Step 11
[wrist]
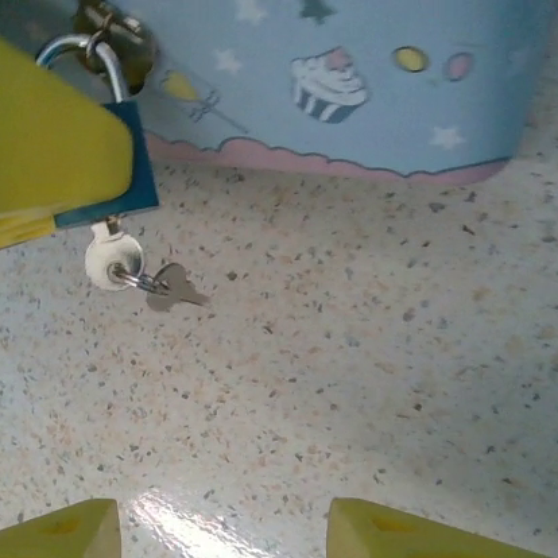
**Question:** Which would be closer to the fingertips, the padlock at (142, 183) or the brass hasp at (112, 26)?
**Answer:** the padlock

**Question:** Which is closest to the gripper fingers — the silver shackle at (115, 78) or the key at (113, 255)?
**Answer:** the key

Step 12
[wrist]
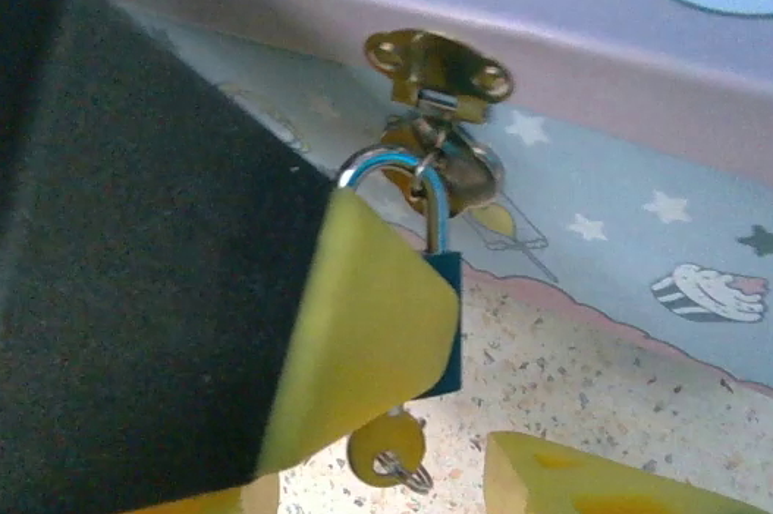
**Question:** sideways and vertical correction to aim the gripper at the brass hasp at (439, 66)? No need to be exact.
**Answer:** 8 millimetres right / 59 millimetres up

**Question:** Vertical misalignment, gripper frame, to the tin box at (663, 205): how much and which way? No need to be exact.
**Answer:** 41 millimetres up

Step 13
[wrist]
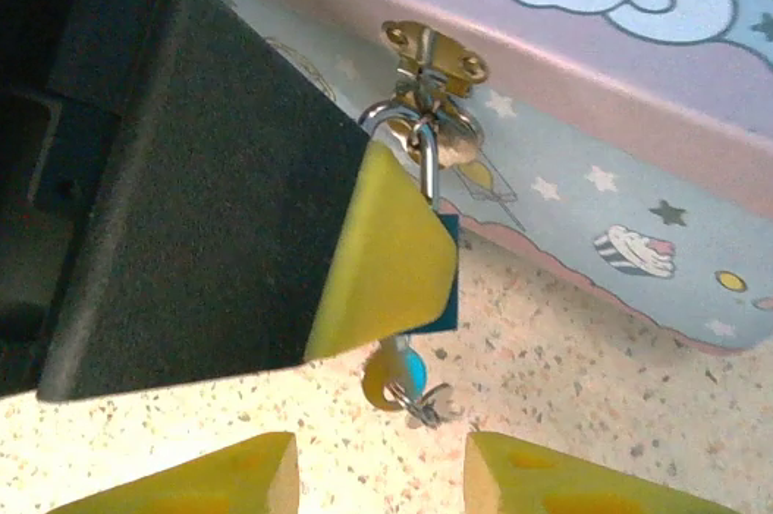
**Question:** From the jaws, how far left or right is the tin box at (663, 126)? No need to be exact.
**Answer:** 43 millimetres right

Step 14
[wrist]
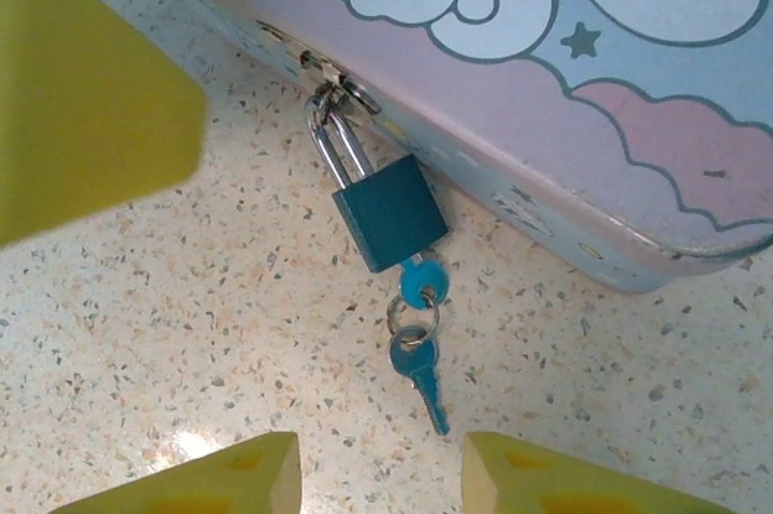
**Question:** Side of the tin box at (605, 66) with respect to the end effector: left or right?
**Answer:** right

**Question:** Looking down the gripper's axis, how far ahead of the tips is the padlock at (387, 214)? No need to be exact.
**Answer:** 72 millimetres

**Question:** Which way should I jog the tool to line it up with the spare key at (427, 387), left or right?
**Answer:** right

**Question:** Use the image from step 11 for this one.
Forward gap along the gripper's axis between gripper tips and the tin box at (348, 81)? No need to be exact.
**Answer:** 52 millimetres

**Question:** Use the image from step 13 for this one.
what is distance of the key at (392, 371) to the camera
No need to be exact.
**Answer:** 118 millimetres

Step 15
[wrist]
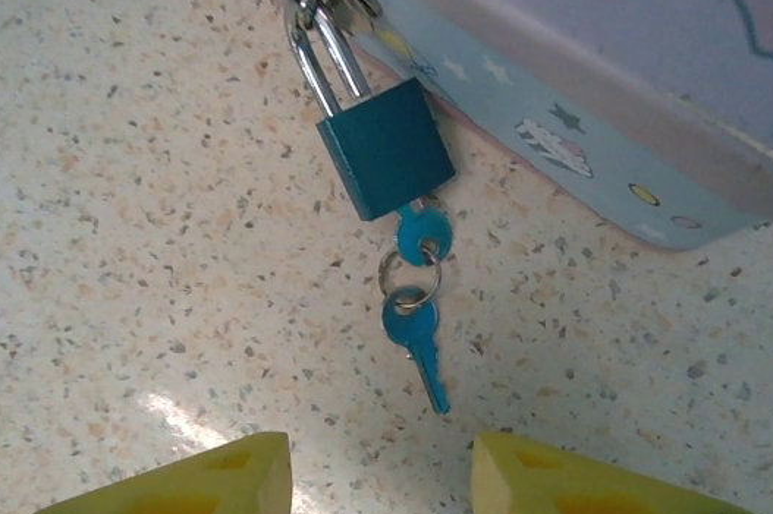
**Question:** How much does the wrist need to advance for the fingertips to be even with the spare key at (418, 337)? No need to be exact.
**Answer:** 44 millimetres

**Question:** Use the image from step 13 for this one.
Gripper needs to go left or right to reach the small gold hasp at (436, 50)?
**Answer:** right

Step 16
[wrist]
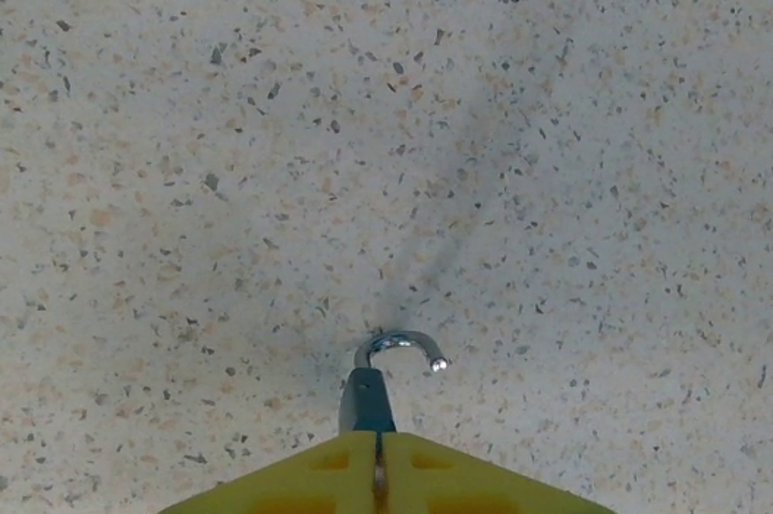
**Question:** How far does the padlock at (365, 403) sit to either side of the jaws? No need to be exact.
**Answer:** 3 millimetres left

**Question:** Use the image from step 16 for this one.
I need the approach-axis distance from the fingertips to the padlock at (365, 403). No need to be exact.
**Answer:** 28 millimetres

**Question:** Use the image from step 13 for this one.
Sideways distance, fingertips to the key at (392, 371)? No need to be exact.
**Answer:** 3 millimetres right

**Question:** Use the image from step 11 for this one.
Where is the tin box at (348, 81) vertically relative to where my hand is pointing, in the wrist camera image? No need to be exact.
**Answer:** 70 millimetres up

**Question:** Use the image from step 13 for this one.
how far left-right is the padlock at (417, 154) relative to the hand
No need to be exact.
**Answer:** 8 millimetres right

